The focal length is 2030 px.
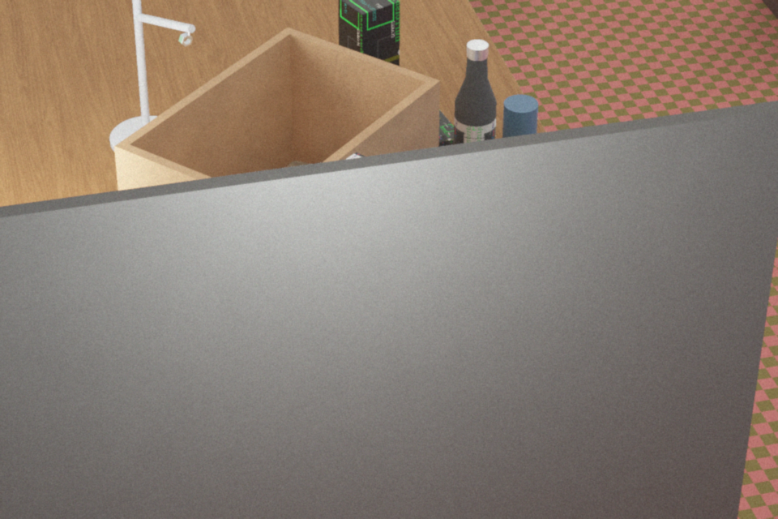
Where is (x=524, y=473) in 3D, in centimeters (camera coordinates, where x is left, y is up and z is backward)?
(-16.2, -25.5, -242.4)

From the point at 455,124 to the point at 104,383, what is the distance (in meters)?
0.890

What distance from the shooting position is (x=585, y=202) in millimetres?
2210

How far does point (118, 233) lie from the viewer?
81.89 inches

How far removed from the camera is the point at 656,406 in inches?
95.09

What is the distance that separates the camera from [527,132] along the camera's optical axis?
303.5 centimetres

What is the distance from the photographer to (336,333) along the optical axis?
87.72 inches

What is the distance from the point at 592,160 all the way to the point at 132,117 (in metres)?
1.129

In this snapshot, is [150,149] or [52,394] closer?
[52,394]

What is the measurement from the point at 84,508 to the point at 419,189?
1.745ft

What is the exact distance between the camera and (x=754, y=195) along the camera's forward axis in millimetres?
2265

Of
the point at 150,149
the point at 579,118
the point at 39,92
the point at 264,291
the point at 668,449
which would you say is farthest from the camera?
the point at 579,118

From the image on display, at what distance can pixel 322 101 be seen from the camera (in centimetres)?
292.1

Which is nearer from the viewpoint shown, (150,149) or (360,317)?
(360,317)

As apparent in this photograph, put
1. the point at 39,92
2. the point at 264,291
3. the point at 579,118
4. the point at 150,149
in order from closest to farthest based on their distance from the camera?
the point at 264,291 → the point at 150,149 → the point at 39,92 → the point at 579,118

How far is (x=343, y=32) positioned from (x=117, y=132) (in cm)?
37.1

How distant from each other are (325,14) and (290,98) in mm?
471

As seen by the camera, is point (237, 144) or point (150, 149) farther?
point (237, 144)

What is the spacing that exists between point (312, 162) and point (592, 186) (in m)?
0.865

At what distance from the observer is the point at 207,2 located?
3417 mm

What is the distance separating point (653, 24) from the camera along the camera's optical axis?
492.3 centimetres

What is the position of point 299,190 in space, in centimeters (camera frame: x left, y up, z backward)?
(9.3, 7.2, -210.5)

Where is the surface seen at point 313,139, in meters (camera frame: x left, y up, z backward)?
(0.111, 0.176, -2.970)
